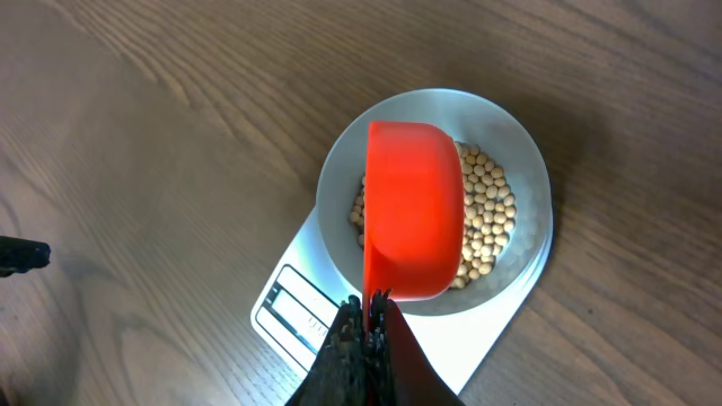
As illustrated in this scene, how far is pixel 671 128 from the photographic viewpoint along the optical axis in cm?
22.8

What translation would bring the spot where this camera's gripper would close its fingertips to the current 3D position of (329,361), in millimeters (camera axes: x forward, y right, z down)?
(-26, -5, -5)

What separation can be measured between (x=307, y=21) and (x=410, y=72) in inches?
4.67

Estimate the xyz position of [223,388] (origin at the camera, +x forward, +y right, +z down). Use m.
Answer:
(0.302, -0.111, 0.156)

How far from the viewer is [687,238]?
0.705 ft

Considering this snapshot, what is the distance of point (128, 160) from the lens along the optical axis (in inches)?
15.37

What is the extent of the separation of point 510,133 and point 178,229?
30.4 centimetres

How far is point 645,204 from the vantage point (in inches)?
8.86

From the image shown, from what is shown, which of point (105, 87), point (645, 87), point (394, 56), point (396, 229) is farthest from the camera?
point (105, 87)

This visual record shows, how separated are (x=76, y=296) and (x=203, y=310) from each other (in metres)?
0.170

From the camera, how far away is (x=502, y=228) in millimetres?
209

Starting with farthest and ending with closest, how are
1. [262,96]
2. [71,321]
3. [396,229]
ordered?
[71,321], [262,96], [396,229]

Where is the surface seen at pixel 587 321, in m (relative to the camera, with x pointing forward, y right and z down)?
(0.224, 0.142, 0.075)

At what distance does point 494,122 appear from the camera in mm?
191

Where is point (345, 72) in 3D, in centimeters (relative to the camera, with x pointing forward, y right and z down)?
(31.6, -1.0, -11.1)

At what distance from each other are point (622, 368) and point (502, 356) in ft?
0.217

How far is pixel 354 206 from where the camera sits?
0.231m

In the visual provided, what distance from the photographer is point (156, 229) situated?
0.359m

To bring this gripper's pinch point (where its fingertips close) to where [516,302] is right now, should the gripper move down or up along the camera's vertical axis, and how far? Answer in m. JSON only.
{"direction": "down", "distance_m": 0.027}

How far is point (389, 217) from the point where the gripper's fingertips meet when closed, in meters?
0.032

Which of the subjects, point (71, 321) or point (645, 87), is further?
point (71, 321)

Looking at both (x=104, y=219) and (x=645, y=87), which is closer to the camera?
(x=645, y=87)

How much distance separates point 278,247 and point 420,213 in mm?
227

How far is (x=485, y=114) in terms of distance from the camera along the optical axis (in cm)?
19.1

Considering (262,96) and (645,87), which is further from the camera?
(262,96)

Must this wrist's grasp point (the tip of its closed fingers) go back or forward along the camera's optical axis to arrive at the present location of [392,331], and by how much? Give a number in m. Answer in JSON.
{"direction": "back", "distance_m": 0.021}

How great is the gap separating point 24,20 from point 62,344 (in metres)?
0.458
